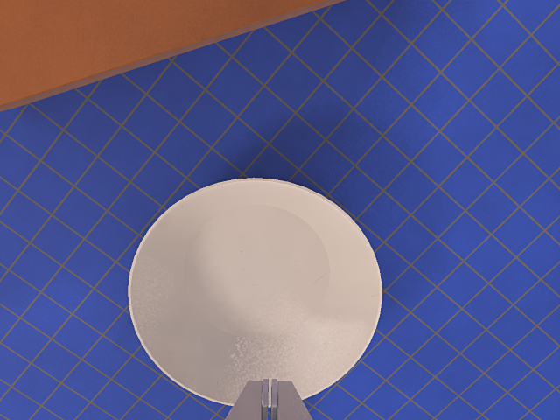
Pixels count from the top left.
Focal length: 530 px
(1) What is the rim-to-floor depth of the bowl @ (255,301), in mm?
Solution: 27 mm
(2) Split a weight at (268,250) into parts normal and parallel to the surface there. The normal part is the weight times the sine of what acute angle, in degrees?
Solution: 90°
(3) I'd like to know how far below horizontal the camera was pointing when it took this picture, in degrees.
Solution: 73°
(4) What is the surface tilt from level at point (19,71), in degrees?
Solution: 0°
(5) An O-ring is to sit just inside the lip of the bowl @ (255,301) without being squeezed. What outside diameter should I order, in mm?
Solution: 102 mm
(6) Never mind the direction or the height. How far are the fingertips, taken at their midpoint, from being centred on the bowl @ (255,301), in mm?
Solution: 8 mm
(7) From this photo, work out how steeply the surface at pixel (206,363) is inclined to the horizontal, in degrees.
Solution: 55°
